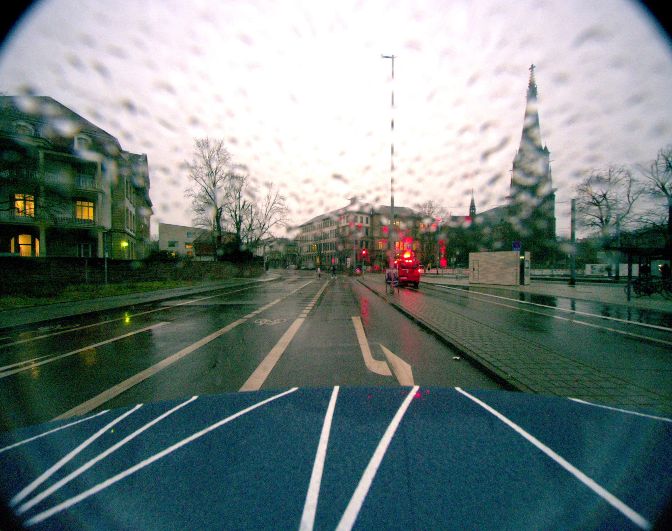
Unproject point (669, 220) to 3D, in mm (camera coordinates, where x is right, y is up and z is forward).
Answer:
(52751, 7504, 37499)

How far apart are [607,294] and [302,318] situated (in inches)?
718

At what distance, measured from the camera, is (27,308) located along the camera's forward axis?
9.21 meters

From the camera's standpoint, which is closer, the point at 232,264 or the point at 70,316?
the point at 70,316

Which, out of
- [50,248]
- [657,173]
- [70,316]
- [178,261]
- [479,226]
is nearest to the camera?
[70,316]

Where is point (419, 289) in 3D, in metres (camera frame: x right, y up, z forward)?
(6.08, -1.57, 17.41)

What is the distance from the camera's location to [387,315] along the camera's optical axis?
7.92 meters

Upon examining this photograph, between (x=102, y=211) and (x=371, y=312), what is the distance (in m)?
36.3

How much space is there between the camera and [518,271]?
1829 centimetres

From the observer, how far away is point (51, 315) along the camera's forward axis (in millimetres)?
8361

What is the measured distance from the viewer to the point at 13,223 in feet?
80.0

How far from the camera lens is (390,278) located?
12.1 meters

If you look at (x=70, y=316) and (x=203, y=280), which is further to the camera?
(x=203, y=280)

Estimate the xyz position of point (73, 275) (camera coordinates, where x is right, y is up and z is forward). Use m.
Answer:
(-22.53, -0.63, 20.13)

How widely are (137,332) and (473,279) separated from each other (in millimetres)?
22908

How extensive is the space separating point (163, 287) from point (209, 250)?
50.1 metres

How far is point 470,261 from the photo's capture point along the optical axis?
21187mm

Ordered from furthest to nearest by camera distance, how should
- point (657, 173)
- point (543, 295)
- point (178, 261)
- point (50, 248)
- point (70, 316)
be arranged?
point (657, 173) → point (50, 248) → point (178, 261) → point (543, 295) → point (70, 316)

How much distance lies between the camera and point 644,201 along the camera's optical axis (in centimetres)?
4407

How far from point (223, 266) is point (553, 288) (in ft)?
111

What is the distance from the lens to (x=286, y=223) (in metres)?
37.7

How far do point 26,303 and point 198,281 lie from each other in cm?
1471

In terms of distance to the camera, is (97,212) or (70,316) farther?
(97,212)
